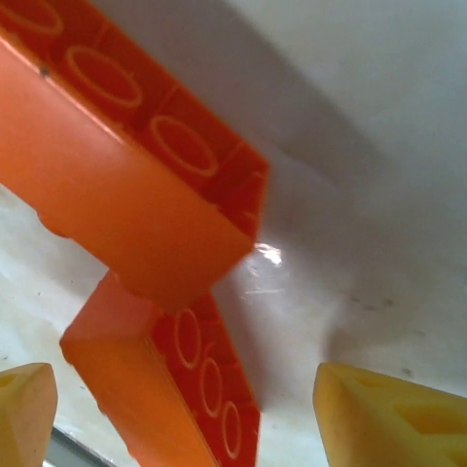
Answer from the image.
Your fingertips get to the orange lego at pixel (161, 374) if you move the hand 0.5 cm left, 2.0 cm up and 1.7 cm back.
